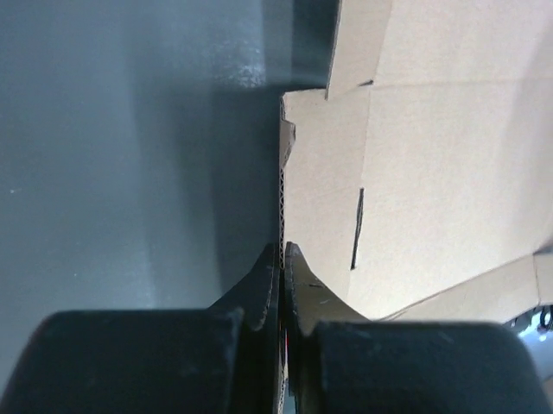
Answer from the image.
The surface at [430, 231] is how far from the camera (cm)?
25.4 cm
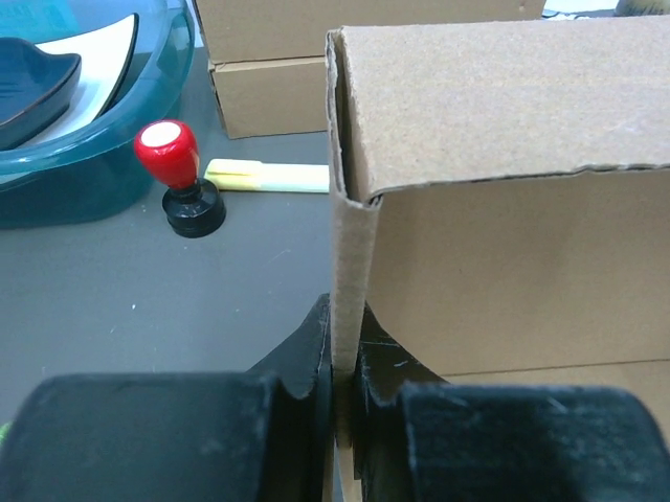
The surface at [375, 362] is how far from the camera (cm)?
8.6 cm
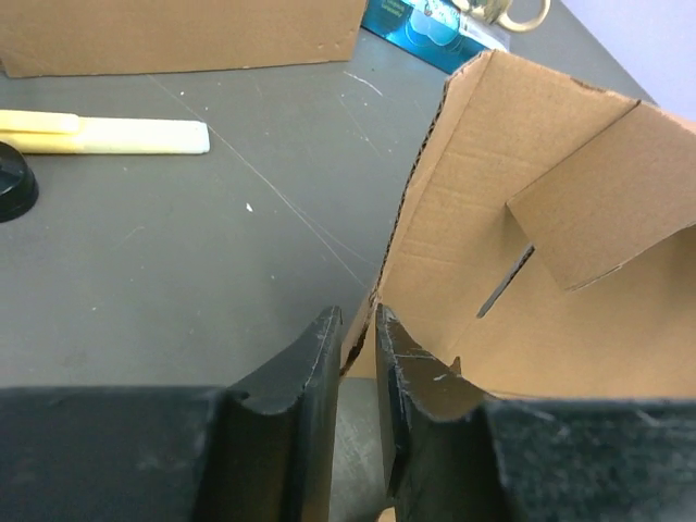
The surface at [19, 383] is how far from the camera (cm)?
19.2 cm
